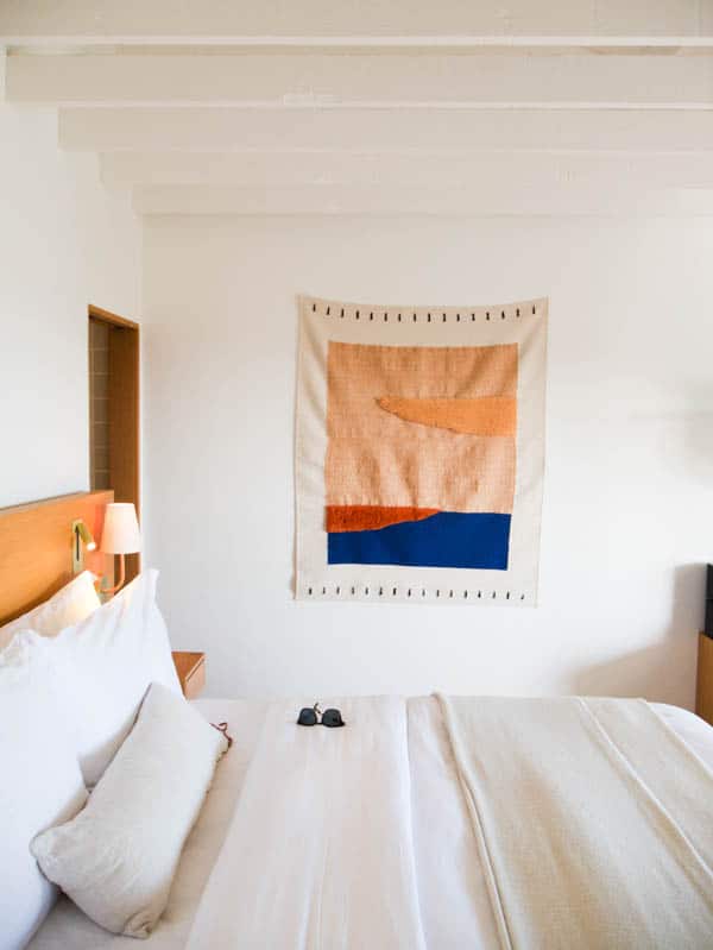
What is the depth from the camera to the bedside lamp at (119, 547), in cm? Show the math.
Edges: (115, 502), (115, 593)
Physical size across the line of sight ≈ 33.7 cm
Apparent size = 593 - 502 = 91 px
Focal length ≈ 670 px
Depth = focal length · physical size / apparent size = 670 · 33.7 / 91 = 248.1 cm
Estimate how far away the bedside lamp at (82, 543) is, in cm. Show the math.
Edges: (79, 520), (79, 573)
Physical size across the line of sight ≈ 18.7 cm
Apparent size = 573 - 520 = 53 px
Depth = focal length · physical size / apparent size = 670 · 18.7 / 53 = 236.4 cm
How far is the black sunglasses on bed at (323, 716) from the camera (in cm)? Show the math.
Edges: (296, 719), (345, 721)
Physical size across the line of sight ≈ 14.5 cm
Apparent size = √((345 - 296)² + (721 - 719)²) = 49 px
Depth = focal length · physical size / apparent size = 670 · 14.5 / 49 = 198.3 cm
